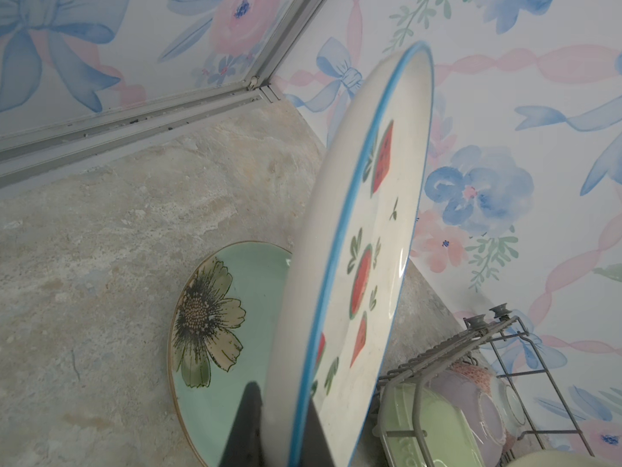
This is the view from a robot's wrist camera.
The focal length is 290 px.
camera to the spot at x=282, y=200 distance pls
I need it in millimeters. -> Somewhere near 392 mm.
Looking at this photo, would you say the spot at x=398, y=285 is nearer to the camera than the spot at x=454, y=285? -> Yep.
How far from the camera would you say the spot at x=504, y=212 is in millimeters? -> It's roughly 527 mm from the lens.
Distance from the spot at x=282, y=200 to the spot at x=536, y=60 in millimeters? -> Close to 382 mm.
